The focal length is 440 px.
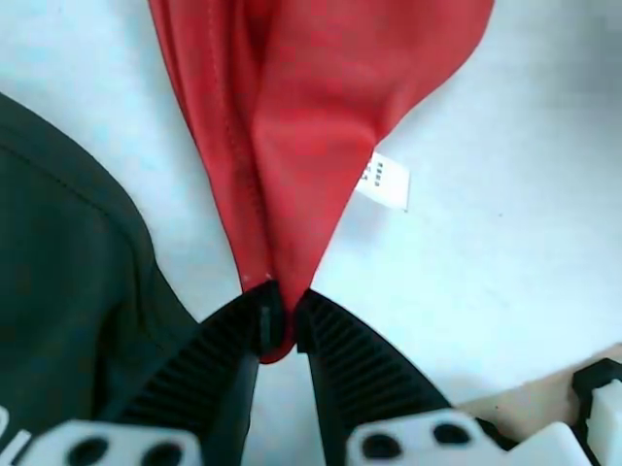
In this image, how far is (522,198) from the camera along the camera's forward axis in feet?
0.460

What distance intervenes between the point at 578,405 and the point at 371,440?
5.57 inches

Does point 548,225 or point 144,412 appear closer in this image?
point 144,412

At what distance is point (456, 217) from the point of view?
0.472 feet

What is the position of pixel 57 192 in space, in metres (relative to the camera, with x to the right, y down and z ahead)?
(-0.070, -0.010, 0.127)

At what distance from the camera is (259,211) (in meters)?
0.135

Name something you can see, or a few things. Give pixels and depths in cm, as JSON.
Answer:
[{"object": "red shirt", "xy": [312, 108], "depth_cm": 12.4}, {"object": "white label", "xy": [384, 181], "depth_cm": 14.1}]

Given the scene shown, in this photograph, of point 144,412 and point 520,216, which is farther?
point 520,216

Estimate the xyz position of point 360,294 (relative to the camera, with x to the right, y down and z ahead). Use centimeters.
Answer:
(2.1, 2.4, 15.6)

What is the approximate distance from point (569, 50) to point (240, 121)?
9.5cm

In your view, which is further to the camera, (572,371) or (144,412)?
(572,371)

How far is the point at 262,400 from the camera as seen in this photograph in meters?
0.177

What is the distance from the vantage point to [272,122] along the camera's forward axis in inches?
4.87

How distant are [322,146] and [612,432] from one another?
0.466 ft

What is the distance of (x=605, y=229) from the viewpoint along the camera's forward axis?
143mm

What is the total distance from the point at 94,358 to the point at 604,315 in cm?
16.5

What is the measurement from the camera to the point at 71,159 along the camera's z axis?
133 millimetres

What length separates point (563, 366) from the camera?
0.535 feet
